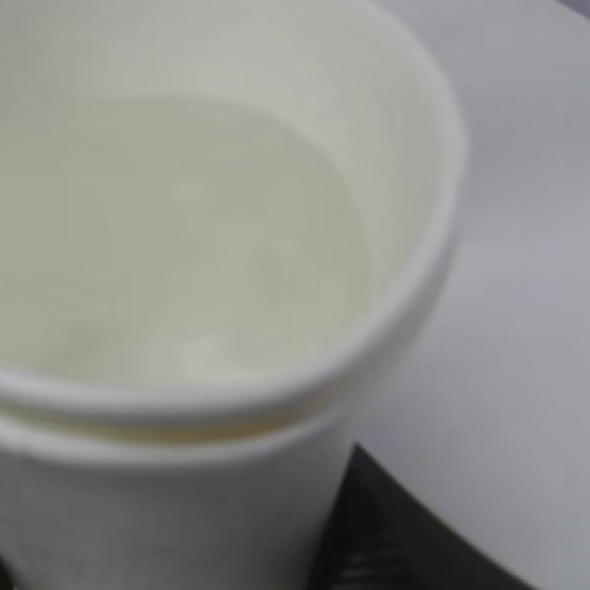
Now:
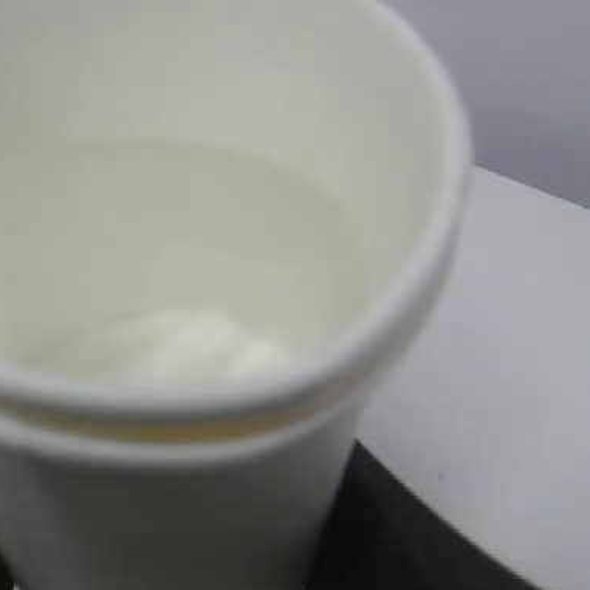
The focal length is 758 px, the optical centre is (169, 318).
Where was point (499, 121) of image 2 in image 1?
out of view
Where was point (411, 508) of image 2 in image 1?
on the gripper
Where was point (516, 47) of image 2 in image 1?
out of view
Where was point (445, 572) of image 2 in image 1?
on the gripper
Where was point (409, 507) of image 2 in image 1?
on the gripper
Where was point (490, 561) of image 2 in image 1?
on the gripper
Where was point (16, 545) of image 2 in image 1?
on the gripper
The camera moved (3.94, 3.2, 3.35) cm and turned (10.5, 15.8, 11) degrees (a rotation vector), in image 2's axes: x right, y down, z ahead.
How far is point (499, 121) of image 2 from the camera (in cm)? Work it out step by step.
In image 1: out of view, so can't triangulate
Depth ≈ 32.3 cm
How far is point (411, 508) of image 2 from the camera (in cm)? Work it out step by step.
In image 1: it moves with the camera, so can't triangulate
Depth ≈ 9.3 cm
